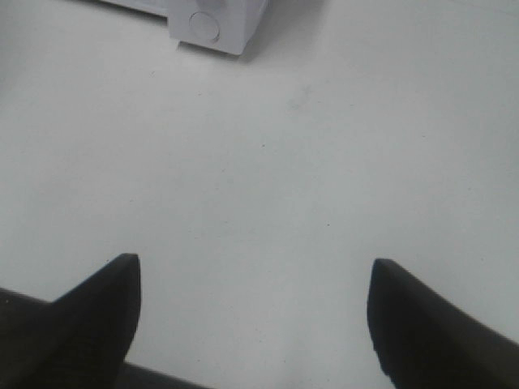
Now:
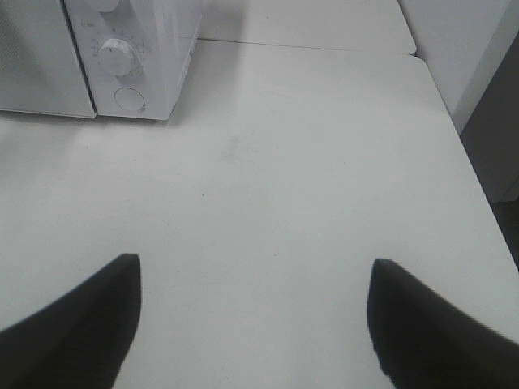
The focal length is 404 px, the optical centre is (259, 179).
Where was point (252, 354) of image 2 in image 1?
[287, 323]
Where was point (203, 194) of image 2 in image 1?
[263, 145]
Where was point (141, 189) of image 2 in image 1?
[202, 126]
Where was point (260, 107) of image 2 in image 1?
[342, 56]
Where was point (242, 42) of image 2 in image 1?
out of view
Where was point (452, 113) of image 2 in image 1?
out of view
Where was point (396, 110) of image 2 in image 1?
[497, 86]
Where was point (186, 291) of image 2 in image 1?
[231, 243]
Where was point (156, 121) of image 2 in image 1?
[227, 55]
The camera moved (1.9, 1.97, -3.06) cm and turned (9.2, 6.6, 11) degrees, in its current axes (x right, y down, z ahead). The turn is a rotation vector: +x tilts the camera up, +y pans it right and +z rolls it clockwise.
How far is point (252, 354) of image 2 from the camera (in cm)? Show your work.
Match in image 1: (287, 323)
Lens distortion: small
With the camera's turn undone = (287, 323) rotated by (-9.2, -6.6, -11) degrees = (276, 396)
Disparity in y = 396 - 354 = 42 px
Pixels from centre = 396 - 179 = 217 px
Depth = (focal length * move down - pixels from centre * move ahead) / disparity = (404 * 1.97 - 217 * (-3.06)) / 42 = (795.88 - (-664.02)) / 42 = 1459.9 / 42 = 34.8 cm
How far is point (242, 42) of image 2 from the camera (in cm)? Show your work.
Match in image 1: out of view, so can't triangulate
Depth by eye ≈ 69.2 cm
